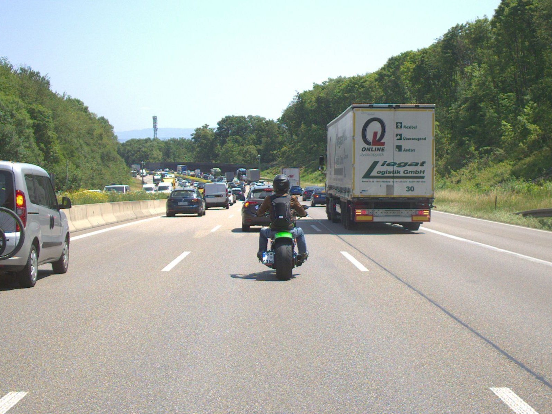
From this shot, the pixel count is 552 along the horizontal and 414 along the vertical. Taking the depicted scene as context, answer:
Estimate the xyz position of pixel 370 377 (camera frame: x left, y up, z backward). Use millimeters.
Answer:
(-734, -1316, -9185)

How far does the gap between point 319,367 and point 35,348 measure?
9.09ft

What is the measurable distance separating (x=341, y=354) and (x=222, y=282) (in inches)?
289

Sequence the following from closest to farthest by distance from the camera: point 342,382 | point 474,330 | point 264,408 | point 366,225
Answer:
point 264,408 < point 342,382 < point 474,330 < point 366,225

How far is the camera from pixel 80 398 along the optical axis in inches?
327

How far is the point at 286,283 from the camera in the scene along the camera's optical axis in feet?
58.4

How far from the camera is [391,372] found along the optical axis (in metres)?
9.55

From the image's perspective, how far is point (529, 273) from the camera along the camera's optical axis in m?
19.8

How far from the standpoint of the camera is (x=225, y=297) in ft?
50.9

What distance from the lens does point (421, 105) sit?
35817 millimetres

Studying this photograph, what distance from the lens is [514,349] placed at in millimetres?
10877

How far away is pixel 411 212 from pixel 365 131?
2936 millimetres

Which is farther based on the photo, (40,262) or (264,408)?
(40,262)

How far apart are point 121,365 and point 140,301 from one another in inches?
206

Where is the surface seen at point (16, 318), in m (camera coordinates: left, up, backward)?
(2.83, -1.21, -12.87)

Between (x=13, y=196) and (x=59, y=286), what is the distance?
5.98 feet

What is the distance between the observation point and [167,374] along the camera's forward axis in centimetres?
922

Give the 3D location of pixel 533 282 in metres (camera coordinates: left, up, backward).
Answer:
(-3.97, -1.16, -18.24)

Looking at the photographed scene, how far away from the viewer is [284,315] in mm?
13528

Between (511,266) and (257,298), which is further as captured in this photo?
(511,266)

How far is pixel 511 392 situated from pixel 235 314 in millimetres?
5505

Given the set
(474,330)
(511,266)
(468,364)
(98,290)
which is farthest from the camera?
(511,266)

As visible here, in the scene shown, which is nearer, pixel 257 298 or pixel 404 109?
pixel 257 298
